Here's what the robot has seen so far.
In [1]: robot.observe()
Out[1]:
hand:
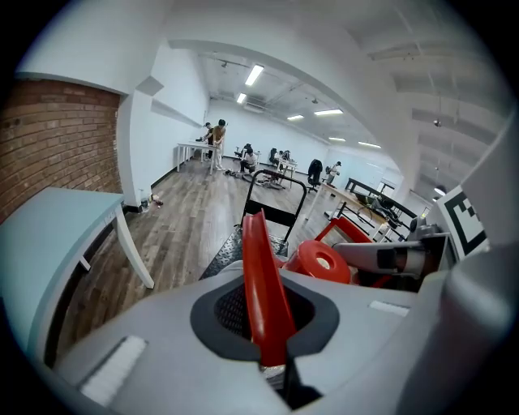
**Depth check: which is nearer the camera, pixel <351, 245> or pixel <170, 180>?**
pixel <351, 245>

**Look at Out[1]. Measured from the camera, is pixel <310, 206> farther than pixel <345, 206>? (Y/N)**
Y

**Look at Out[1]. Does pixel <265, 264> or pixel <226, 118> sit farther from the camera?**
pixel <226, 118>

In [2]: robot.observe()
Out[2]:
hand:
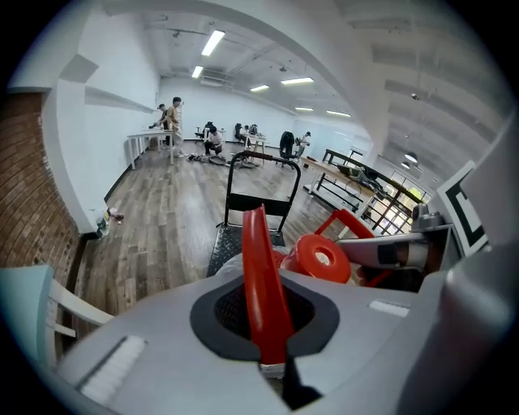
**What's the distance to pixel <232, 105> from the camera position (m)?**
4.77

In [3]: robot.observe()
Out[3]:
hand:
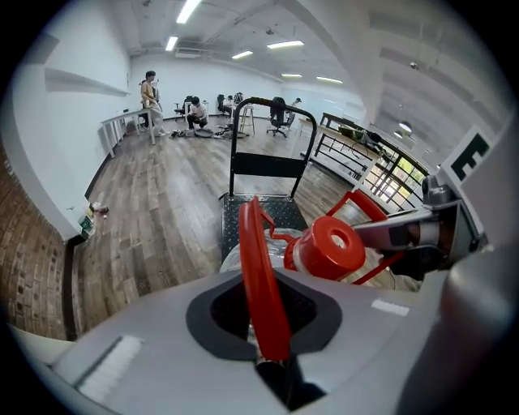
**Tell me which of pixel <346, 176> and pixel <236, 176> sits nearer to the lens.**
pixel <236, 176>

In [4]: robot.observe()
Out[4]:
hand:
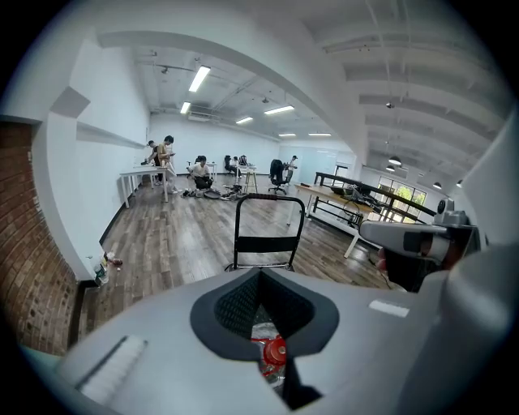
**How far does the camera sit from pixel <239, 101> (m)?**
3.85

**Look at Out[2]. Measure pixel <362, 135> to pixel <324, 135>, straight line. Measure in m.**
1.89

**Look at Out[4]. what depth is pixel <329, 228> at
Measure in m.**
2.18

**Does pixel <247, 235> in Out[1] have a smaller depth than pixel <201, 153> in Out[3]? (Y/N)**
Y

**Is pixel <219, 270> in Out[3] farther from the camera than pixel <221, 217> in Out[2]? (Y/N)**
N

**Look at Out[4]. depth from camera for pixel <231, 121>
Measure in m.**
5.41

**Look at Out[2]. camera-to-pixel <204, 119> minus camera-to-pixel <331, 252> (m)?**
4.53

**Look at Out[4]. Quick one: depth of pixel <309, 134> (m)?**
5.46

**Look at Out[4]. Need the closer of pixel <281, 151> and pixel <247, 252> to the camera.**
pixel <247, 252>

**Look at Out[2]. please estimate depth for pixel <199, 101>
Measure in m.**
4.04

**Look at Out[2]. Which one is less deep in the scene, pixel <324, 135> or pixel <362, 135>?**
pixel <362, 135>

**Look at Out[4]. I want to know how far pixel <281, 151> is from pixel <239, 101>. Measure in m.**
3.62

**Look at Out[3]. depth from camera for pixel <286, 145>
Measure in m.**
2.81

